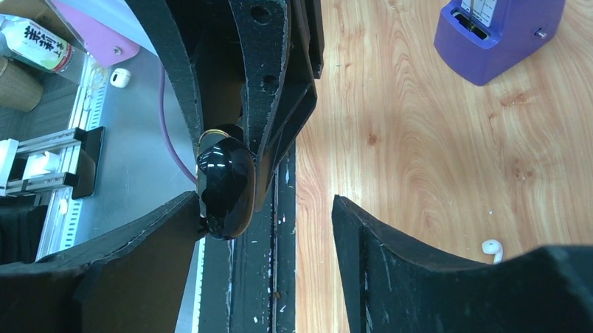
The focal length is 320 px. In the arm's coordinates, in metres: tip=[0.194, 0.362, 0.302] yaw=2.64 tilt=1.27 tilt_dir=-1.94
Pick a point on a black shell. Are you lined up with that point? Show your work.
Black shell: pixel (226, 186)
Where the gripper would land, going straight down: (264, 200)
Error right in the image ≈ -0.011 m
Error up in the image ≈ 0.004 m
Image right, in the arm's axes = (cos(yaw), sin(yaw)) = (cos(2.64), sin(2.64)) = (-0.877, 0.481)
Image up, in the arm's axes = (-sin(yaw), cos(yaw)) = (-0.481, -0.877)
Move = error right × image right + error up × image up = -0.011 × (-0.877, 0.481) + 0.004 × (-0.481, -0.877) = (0.008, -0.009) m
Goal = tip + move = (0.194, 0.362) + (0.008, -0.009) = (0.202, 0.353) m
Distance to move = √(0.008² + (-0.009)²) = 0.012 m
Lined up (within 0.02 m)? 0.012 < 0.02, so yes
